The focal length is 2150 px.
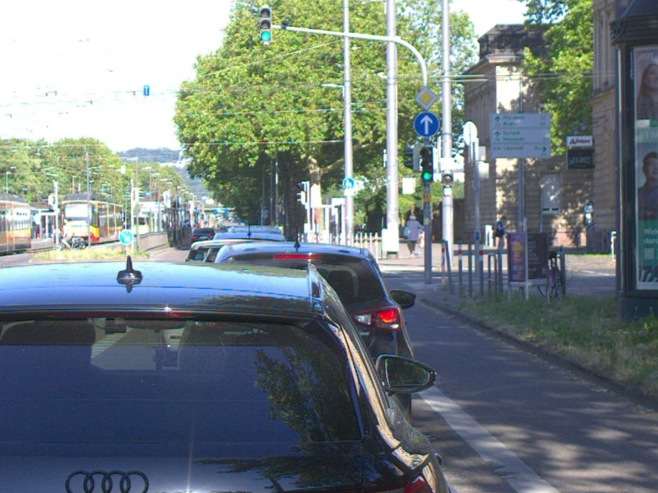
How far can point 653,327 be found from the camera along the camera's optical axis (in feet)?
92.4

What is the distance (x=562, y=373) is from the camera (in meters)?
23.7

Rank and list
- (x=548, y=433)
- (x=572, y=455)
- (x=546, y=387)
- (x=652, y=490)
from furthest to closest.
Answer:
(x=546, y=387) → (x=548, y=433) → (x=572, y=455) → (x=652, y=490)

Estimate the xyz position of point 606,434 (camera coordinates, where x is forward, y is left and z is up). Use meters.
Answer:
(16.88, -2.16, -1.46)

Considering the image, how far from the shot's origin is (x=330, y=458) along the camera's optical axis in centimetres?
514

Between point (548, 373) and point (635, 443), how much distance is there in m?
7.48

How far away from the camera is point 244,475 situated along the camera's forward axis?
17.2 feet

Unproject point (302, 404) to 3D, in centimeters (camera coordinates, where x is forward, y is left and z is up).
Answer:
(551, 7, -40)

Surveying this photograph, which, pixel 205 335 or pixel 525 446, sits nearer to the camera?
pixel 205 335

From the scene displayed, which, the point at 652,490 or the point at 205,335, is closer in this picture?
the point at 205,335

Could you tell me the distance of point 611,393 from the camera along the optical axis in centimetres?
2104

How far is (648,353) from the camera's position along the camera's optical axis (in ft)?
76.6

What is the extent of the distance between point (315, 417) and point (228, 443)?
0.74ft

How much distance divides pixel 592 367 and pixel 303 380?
18426mm

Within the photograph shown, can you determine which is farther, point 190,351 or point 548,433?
point 548,433

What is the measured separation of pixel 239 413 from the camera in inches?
217

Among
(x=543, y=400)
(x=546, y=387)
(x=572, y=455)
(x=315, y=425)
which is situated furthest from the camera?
(x=546, y=387)

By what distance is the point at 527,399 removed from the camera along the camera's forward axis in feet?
66.8

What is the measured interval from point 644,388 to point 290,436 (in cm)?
1550

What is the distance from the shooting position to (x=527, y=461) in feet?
49.2

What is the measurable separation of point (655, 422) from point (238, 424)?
13224 millimetres

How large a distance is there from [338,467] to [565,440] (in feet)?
37.0

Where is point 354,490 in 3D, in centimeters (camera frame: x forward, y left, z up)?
(525, -6, -59)
